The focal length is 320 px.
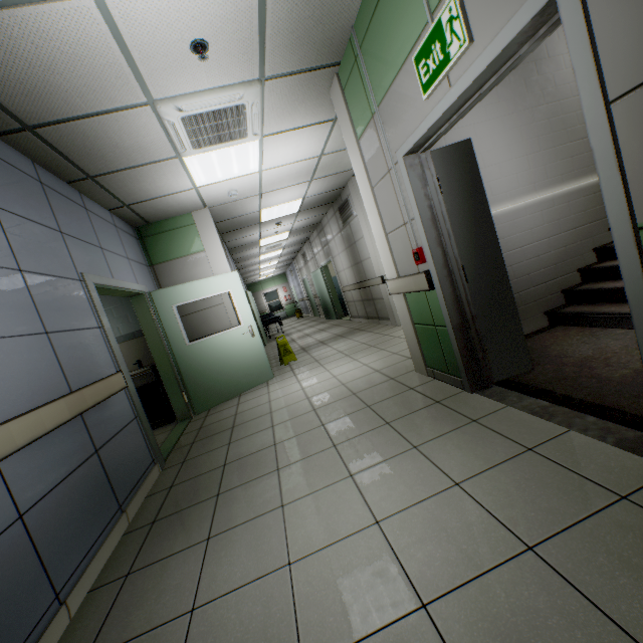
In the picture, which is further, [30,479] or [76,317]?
[76,317]

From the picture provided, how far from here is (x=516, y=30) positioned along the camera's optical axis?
1453 millimetres

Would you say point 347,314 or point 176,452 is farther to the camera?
point 347,314

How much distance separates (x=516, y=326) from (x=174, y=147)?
157 inches

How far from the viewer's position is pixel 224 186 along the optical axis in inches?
199

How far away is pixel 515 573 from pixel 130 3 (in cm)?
356

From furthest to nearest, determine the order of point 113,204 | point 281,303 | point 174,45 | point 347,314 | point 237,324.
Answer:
point 281,303 → point 347,314 → point 237,324 → point 113,204 → point 174,45

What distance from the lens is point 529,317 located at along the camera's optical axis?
12.7 ft

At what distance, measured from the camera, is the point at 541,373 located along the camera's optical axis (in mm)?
2777

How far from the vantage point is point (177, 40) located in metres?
2.30

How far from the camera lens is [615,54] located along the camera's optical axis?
3.87 feet

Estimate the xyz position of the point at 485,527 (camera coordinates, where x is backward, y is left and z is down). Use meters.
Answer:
(-1.49, -0.76, 0.96)

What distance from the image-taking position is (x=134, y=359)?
5.55 m

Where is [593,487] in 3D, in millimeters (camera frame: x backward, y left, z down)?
(-1511, -1277, 781)

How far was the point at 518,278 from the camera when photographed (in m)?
3.81

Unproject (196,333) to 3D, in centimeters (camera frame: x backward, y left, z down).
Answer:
(-580, 226, 21)

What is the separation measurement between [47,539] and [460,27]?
361 cm

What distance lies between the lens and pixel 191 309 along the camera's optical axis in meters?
5.77

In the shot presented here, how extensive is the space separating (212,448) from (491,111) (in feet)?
16.2

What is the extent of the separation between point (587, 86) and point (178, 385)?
5302mm

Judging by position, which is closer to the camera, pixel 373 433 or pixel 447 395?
pixel 373 433

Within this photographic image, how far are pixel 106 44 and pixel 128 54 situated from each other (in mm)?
158

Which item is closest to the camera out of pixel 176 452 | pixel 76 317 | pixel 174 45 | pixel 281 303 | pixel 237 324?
pixel 174 45
